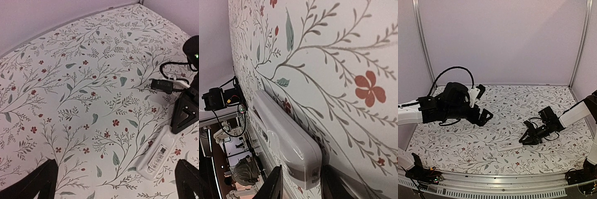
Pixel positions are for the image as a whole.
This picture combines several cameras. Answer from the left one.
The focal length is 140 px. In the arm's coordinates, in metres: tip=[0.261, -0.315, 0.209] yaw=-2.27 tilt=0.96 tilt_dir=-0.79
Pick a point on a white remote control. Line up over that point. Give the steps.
White remote control: at (161, 153)
Going straight down, the gripper lands at: (102, 170)
Gap right in the picture ≈ 0.126 m
Gap up in the picture ≈ 0.035 m
Picture right, in the arm's axes = (cos(yaw), sin(yaw)) = (cos(-2.27), sin(-2.27)) = (-0.644, -0.765)
Picture up, in the arm's axes = (-sin(yaw), cos(yaw)) = (0.765, -0.644)
Move = gap right · picture right + gap up · picture up = 0.126 · (-0.644, -0.765) + 0.035 · (0.765, -0.644) = (-0.054, -0.119) m
Target = tip + move = (0.261, -0.315) + (-0.054, -0.119) = (0.207, -0.434) m
Length of the move = √((-0.054)² + (-0.119)²) = 0.131 m
Lined up already (within 0.02 m)? 0.131 ≥ 0.02, so no
